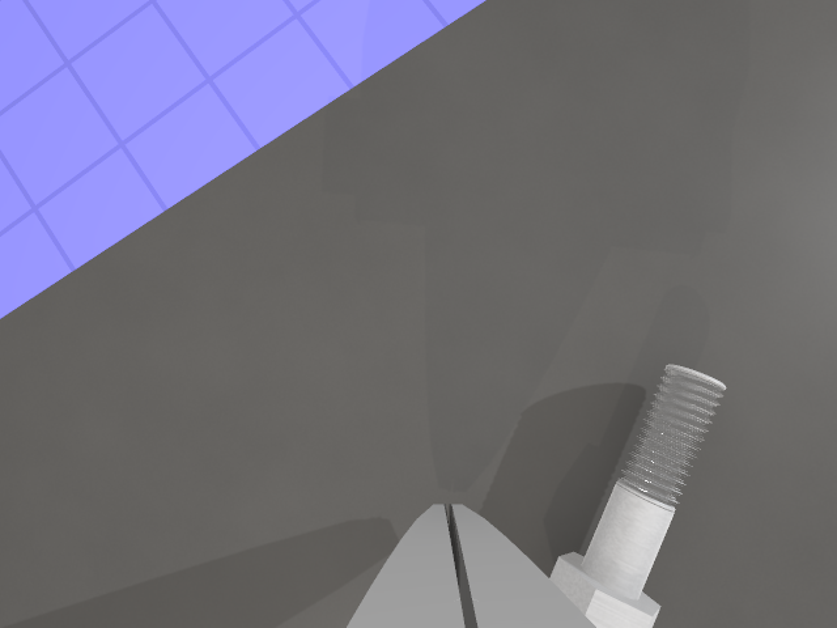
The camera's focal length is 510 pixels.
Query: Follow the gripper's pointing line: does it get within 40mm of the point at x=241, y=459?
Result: no
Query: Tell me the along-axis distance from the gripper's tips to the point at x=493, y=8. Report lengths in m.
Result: 0.040m
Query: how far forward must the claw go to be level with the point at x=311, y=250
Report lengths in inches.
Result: 1.2in
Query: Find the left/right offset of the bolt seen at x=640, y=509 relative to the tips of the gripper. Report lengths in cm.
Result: right 4.8cm
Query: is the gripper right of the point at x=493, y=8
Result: no
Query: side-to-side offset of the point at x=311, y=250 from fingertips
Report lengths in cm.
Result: left 4.2cm
